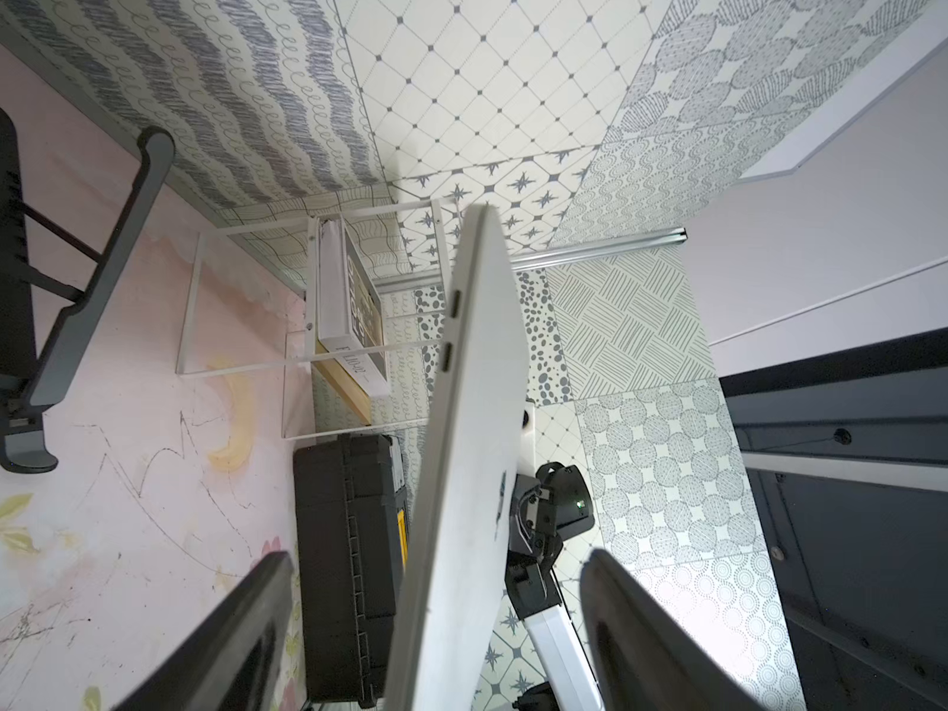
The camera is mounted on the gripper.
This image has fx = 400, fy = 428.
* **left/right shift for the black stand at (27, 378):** left by 29 cm
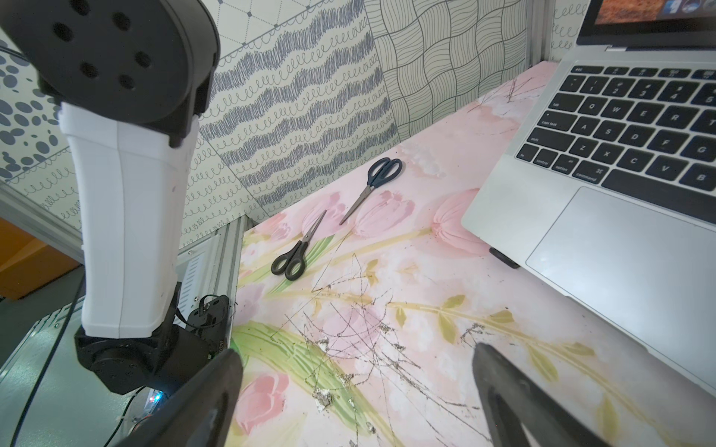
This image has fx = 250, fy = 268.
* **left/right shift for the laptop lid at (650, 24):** right by 26 cm
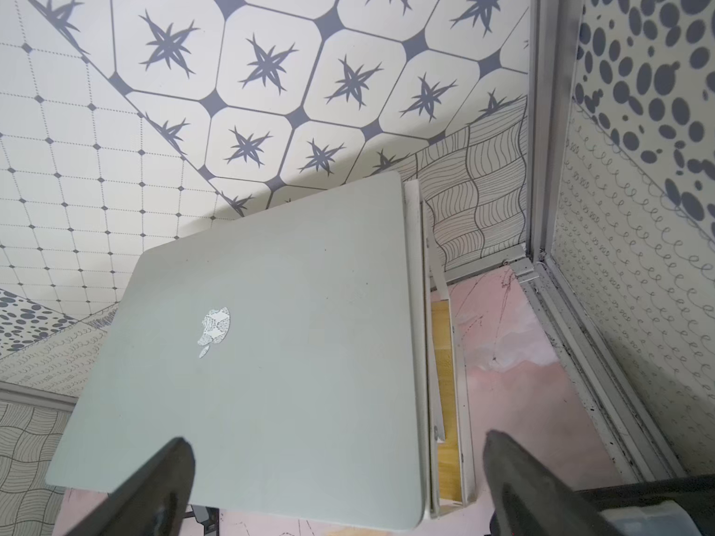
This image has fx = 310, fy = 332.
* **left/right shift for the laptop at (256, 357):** left by 6 cm
